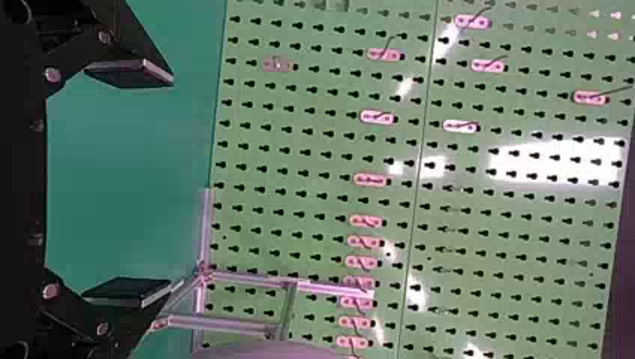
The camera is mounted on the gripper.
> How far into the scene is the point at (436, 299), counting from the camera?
78.5 cm
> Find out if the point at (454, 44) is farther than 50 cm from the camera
yes
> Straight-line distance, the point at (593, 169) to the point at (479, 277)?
37.7 cm
